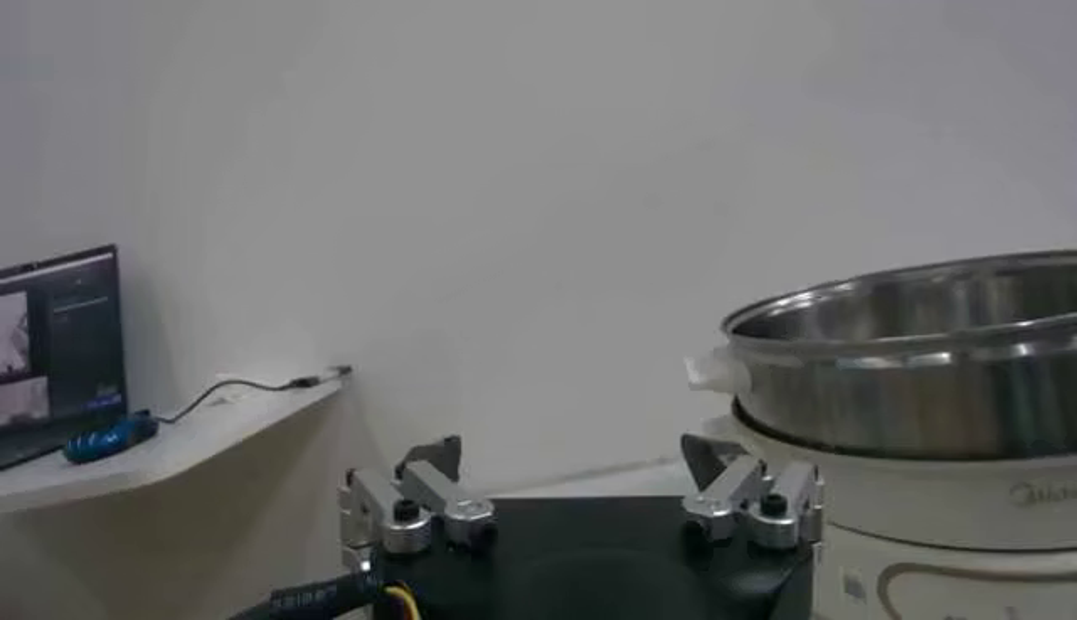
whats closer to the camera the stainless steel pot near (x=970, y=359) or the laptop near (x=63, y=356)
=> The stainless steel pot
